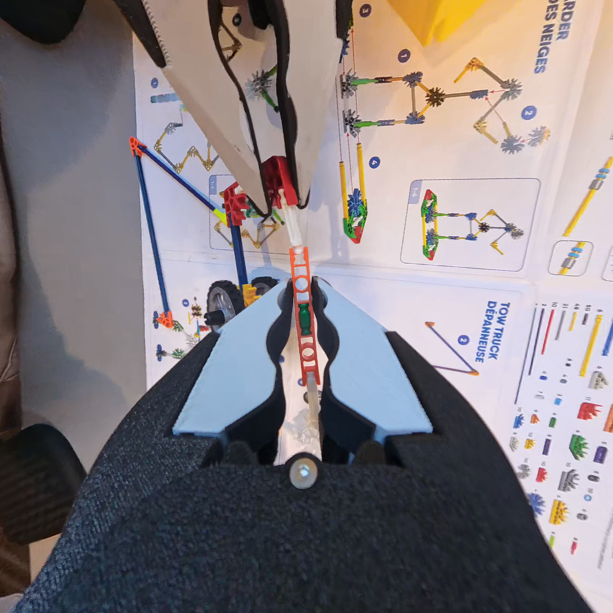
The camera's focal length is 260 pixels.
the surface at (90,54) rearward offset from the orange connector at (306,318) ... 7.3 cm.
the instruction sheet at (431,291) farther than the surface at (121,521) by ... 12.1 cm.
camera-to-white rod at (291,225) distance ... 13.2 cm.
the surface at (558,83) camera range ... 13.3 cm.
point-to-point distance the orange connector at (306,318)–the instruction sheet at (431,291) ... 8.9 cm.
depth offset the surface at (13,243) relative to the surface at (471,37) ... 12.7 cm.
